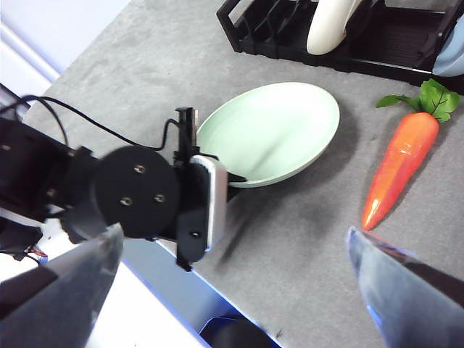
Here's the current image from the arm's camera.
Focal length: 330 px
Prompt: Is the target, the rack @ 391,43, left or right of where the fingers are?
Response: Right

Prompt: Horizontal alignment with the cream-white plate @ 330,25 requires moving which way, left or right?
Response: Right

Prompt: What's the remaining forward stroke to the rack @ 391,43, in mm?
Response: 372 millimeters

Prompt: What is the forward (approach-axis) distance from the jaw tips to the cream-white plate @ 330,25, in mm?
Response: 296 millimeters

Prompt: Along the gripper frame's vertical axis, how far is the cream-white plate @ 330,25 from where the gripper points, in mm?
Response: Up 94 millimeters

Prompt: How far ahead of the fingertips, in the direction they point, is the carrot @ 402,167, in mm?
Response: 207 millimeters

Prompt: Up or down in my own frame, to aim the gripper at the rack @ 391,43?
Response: Up

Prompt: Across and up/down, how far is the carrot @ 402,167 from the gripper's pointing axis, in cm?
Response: Right 17.3 centimeters, down 4.6 centimeters

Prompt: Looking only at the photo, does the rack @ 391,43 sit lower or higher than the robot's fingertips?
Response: Higher

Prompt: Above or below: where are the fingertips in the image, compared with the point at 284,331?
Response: Above

